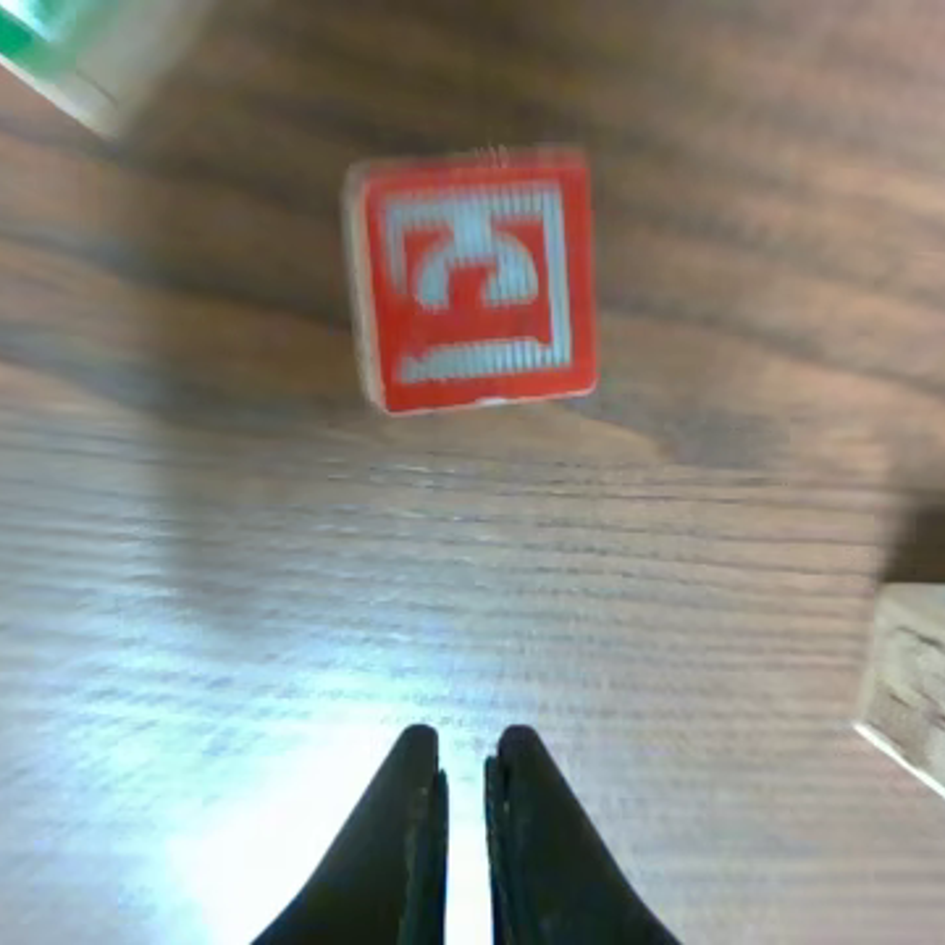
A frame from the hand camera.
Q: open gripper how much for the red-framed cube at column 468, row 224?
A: around 3.0 centimeters
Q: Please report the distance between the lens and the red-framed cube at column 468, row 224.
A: around 10.6 centimeters
